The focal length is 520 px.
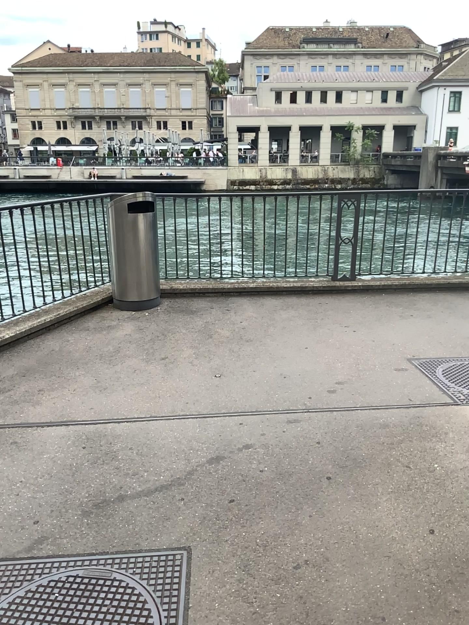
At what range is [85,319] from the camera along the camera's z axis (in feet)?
16.3

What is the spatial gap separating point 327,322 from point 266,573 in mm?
3044

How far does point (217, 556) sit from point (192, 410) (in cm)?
122

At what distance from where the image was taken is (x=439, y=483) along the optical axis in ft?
7.99

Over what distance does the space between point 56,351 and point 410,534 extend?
304cm

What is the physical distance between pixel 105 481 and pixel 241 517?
73 centimetres

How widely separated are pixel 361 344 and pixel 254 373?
104 centimetres

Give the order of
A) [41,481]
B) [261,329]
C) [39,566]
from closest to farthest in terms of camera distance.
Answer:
[39,566], [41,481], [261,329]

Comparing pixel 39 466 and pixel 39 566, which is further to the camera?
pixel 39 466

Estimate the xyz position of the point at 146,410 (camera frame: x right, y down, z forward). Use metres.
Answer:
(-0.54, 0.65, 3.23)

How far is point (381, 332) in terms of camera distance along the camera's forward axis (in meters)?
4.49

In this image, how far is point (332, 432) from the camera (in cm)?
291

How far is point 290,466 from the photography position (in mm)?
2607

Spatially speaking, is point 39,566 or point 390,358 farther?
point 390,358

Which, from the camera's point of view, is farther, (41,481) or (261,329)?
(261,329)

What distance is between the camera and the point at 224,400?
11.0 feet

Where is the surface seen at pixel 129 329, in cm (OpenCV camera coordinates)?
(-95, 22, 471)

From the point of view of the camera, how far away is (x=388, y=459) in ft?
8.65

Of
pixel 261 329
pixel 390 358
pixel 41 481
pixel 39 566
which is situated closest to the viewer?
pixel 39 566

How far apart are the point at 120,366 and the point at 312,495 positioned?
1994 mm

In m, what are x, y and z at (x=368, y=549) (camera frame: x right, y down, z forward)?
(0.54, 0.97, 2.06)

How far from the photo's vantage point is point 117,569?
6.67ft

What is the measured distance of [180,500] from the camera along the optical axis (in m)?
2.40
